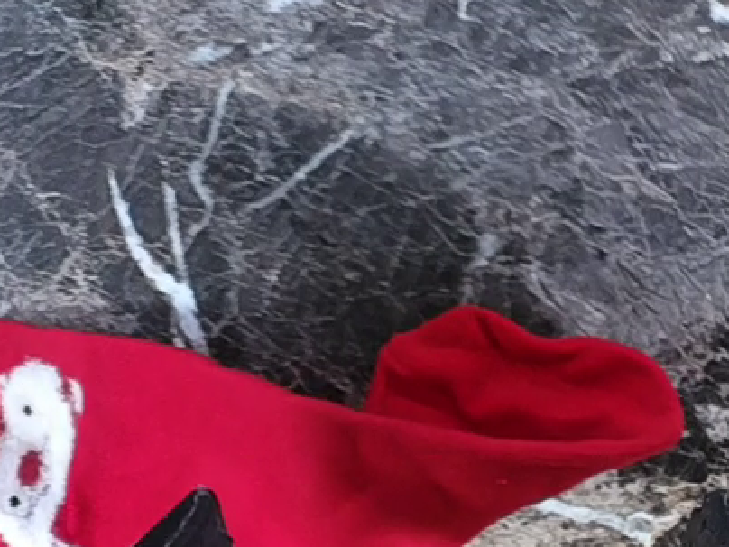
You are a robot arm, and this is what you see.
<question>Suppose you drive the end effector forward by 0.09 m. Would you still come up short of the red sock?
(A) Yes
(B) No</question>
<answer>(B)</answer>
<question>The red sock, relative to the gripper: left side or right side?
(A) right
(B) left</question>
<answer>(B)</answer>
